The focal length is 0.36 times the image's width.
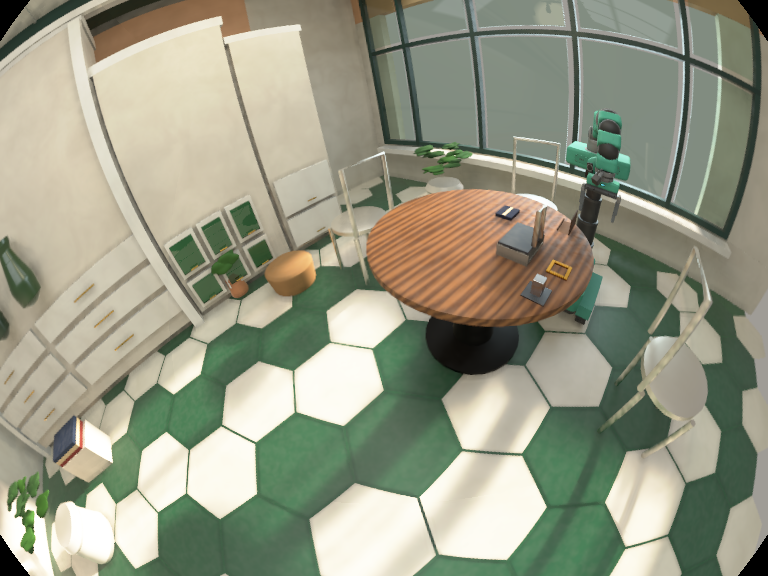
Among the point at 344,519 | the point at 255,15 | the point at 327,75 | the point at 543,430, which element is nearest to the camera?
the point at 344,519

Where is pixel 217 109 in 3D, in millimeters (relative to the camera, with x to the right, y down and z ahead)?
(-1301, -1395, 1553)

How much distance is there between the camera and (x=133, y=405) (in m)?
1.494

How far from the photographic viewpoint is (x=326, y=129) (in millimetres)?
3252

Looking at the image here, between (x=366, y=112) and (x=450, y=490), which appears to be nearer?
(x=450, y=490)

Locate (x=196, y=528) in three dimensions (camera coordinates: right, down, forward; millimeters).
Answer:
(-1037, 1330, 840)

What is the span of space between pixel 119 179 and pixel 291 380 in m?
1.921

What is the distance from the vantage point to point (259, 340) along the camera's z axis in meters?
1.893

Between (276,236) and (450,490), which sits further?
(276,236)

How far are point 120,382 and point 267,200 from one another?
2.345m

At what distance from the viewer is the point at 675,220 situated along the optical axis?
1.337 meters

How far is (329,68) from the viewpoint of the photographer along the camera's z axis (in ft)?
9.220

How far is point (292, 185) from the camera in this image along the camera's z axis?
90.74 inches

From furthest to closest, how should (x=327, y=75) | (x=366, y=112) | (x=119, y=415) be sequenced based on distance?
(x=366, y=112) > (x=327, y=75) > (x=119, y=415)

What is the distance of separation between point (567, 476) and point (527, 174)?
2.521m

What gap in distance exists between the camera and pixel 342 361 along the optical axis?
1.658 meters

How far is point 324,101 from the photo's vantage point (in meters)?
3.025

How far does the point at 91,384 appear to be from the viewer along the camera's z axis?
1.380m

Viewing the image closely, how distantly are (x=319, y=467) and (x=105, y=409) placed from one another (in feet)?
7.610

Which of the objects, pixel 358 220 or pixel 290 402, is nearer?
pixel 290 402

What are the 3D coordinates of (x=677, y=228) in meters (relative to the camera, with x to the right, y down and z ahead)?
(2.493, -0.505, 1.331)

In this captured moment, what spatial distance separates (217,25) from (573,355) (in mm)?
3482

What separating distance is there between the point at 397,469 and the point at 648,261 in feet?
9.408
